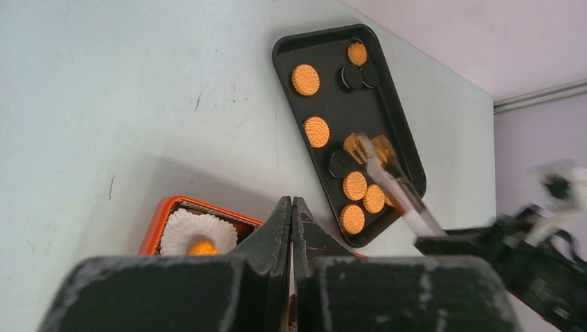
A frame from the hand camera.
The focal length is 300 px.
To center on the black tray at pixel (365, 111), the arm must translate right.
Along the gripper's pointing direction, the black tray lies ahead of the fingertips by 33.8 cm.
